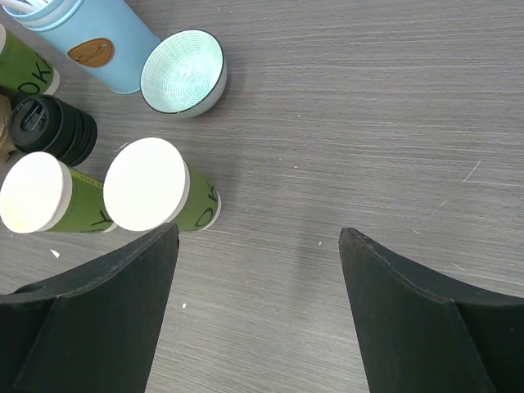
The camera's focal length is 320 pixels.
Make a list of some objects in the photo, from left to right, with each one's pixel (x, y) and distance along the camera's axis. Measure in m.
green paper cup: [23, 70]; 0.467 m
green paper cup: [39, 193]; 0.329 m
blue plastic canister: [106, 38]; 0.382 m
green paper cup: [149, 185]; 0.293 m
green paper cup: [185, 75]; 0.419 m

